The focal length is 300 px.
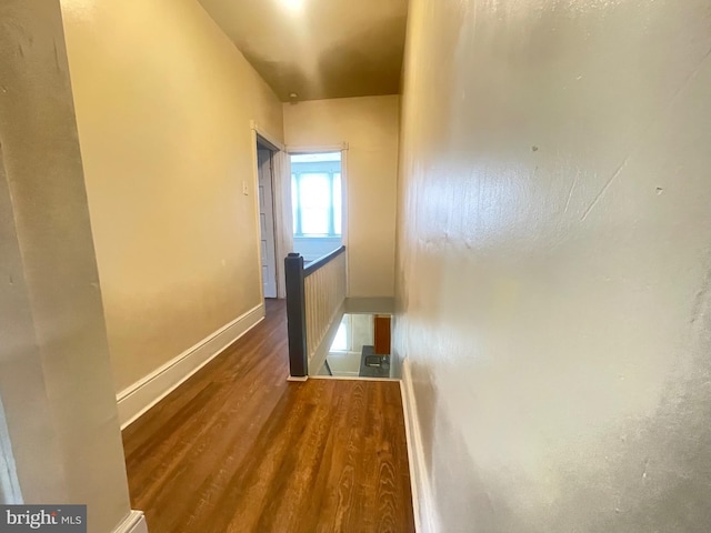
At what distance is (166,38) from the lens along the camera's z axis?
6.45 ft

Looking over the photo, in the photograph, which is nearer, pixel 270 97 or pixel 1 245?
pixel 1 245

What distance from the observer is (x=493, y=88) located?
480 mm

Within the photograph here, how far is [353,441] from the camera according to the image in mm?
1535

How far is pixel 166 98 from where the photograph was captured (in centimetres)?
198

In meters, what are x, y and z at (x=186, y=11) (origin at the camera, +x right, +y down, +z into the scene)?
(-1.19, -1.80, 2.14)

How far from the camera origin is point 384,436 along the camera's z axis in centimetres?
157

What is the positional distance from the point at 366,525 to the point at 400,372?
146cm

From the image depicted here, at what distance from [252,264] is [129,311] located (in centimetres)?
158

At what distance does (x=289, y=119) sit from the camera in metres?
4.14

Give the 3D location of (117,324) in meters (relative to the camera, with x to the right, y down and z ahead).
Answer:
(-1.27, 0.31, 1.62)

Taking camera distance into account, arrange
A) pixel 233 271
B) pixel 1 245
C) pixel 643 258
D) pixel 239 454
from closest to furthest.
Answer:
pixel 643 258 < pixel 1 245 < pixel 239 454 < pixel 233 271

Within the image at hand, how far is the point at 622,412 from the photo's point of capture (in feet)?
0.75

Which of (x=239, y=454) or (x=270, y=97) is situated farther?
(x=270, y=97)

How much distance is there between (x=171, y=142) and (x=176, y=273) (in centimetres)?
88

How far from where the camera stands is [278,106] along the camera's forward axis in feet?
13.0

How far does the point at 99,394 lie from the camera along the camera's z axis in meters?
0.85

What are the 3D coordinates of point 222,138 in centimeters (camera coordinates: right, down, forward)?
(-116, -112, 265)

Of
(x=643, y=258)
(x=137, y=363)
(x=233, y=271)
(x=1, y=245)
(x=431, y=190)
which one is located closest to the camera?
(x=643, y=258)

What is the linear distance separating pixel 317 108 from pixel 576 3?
4.28 metres

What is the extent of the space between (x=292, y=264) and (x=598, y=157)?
1831mm

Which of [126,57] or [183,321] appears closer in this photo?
[126,57]

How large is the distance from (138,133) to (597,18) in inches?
84.8
